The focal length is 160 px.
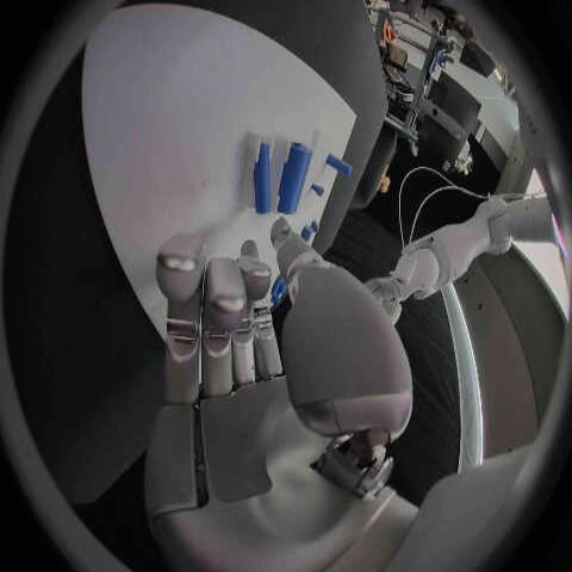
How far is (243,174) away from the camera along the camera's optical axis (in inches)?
5.06

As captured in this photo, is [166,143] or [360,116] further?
[360,116]

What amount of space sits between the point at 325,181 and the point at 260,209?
196 millimetres

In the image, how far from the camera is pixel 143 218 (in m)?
0.077

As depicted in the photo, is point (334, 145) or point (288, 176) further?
point (334, 145)

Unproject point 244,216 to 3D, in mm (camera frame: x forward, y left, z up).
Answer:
(161, 38, 59)

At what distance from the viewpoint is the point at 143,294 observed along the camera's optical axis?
101 millimetres

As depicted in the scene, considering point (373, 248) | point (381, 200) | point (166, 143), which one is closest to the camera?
point (166, 143)

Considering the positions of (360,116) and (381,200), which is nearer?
(360,116)

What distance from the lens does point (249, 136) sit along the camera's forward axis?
0.357 ft

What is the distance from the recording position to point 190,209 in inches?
4.13

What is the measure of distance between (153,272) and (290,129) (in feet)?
0.549

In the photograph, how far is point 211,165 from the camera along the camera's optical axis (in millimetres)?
99

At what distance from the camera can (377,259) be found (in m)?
1.726

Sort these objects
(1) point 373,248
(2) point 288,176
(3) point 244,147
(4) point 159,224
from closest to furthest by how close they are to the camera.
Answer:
(4) point 159,224 < (3) point 244,147 < (2) point 288,176 < (1) point 373,248

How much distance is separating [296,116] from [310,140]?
0.047 metres

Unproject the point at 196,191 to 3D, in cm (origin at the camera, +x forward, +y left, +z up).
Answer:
(10.1, 6.3, 5.6)

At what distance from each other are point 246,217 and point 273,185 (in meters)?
0.040

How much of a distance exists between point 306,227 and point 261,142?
0.654 feet

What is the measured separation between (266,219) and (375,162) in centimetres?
145.0

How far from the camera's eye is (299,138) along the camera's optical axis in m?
0.155

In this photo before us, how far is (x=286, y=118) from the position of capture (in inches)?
4.89

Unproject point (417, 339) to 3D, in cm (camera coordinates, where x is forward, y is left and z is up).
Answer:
(113.1, -125.1, -39.1)
